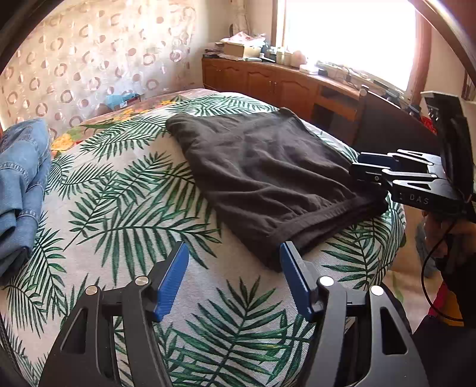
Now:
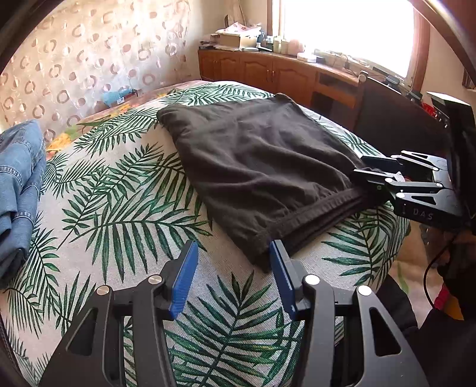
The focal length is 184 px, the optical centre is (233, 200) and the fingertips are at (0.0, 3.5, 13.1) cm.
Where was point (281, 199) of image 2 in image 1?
[288, 205]
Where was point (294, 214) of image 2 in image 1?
[301, 217]
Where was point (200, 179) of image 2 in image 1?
[210, 188]
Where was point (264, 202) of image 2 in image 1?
[273, 207]
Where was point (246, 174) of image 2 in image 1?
[254, 184]
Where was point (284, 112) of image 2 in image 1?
[288, 126]
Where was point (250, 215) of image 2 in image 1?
[262, 218]
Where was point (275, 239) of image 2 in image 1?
[287, 240]
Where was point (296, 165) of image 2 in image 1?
[299, 179]
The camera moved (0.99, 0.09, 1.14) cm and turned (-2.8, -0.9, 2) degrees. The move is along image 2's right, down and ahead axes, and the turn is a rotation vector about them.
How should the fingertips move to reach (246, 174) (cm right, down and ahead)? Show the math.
In image 1: (254, 184)
Lens distortion: small
With the camera's turn undone = (254, 184) rotated by (2.8, 0.9, -2) degrees = (256, 174)
Disparity in x = 256 - 246 = 10 px
Pixels from centre = 256 - 233 = 23 px
Depth = (focal length * move right - pixels from centre * move ahead) / disparity = (184 * 0.99 - 23 * 1.14) / 10 = (182.16 - 26.22) / 10 = 155.94 / 10 = 15.6 cm
Right of the camera = (x - centre x) * depth / focal length = (246 - 233) * 15.6 / 184 = 1.1 cm
Down from the camera = (y - centre y) * depth / focal length = (174 - 200) * 15.6 / 184 = -2.2 cm
Offset = (right, down, depth) - fingertips = (1.1, -2.2, 15.6) - (0.0, 3.5, 13.1) = (1.1, -5.7, 2.5) cm
If I closed now, would that point be between the fingertips? no
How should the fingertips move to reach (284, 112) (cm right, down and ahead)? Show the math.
In image 1: (288, 126)
Lens distortion: too large to triangulate
Depth ~ 25.2 cm
Right of the camera ~ 7.8 cm
Down from the camera ~ -13.5 cm
Offset = (right, down, depth) - fingertips = (7.8, -13.5, 25.2) - (0.0, 3.5, 13.1) = (7.8, -17.0, 12.1) cm
If I closed now, would that point be between the fingertips? no
